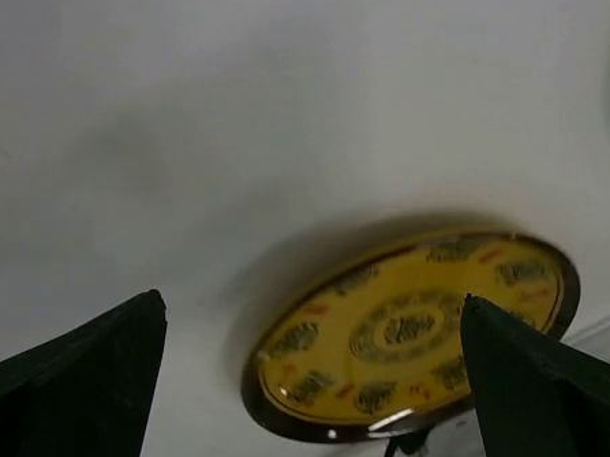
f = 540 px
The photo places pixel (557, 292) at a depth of 0.229 meters.
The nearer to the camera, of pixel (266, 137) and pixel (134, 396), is pixel (134, 396).
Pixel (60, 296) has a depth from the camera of 0.182 meters.
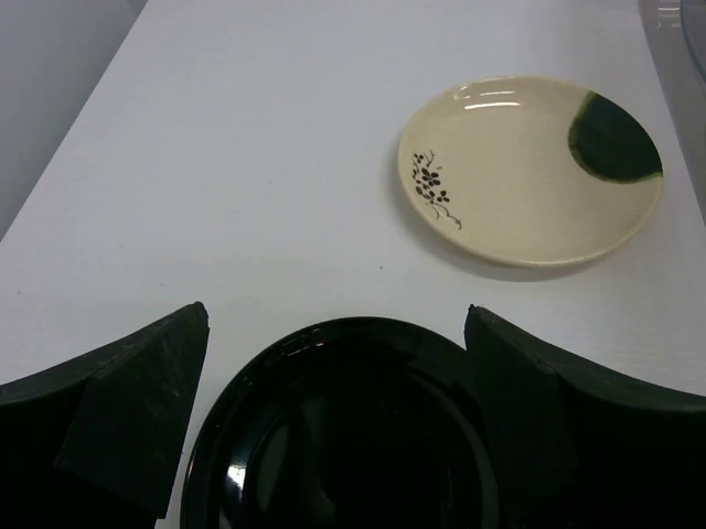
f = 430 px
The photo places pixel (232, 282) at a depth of 0.252 meters.
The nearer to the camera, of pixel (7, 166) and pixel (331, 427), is pixel (331, 427).
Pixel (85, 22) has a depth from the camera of 0.460 meters.
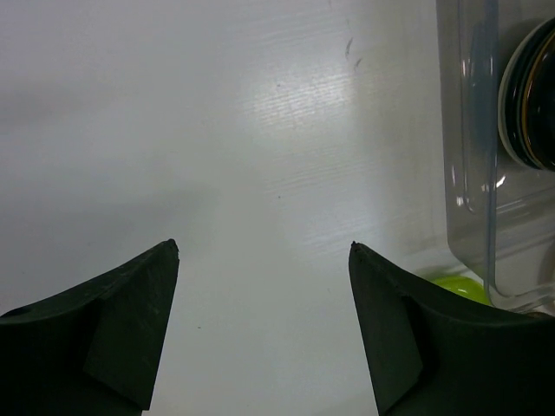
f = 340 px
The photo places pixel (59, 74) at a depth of 0.245 meters.
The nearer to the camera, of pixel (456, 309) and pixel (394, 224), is pixel (456, 309).
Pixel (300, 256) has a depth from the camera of 0.338 meters.
